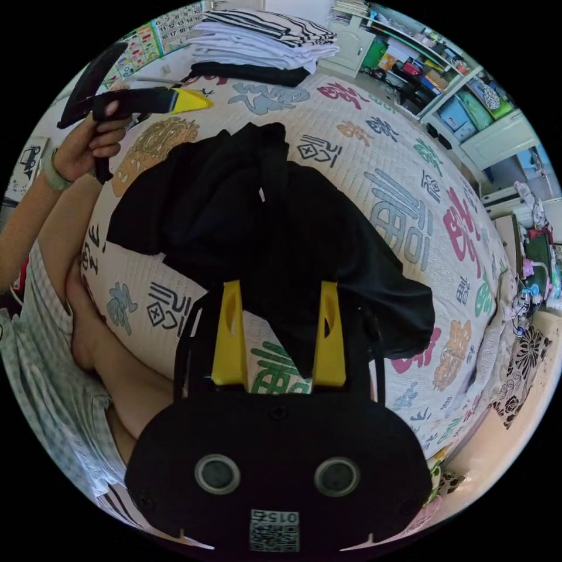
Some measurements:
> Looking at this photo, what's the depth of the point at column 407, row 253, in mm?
I'd say 197 mm.
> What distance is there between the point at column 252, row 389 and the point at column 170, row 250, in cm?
Close to 20.2 cm.
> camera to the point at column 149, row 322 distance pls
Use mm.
It's about 182 mm away.
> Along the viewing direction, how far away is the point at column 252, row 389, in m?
Close to 0.185 m.
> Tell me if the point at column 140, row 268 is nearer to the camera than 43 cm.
yes
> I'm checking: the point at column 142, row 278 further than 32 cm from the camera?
no
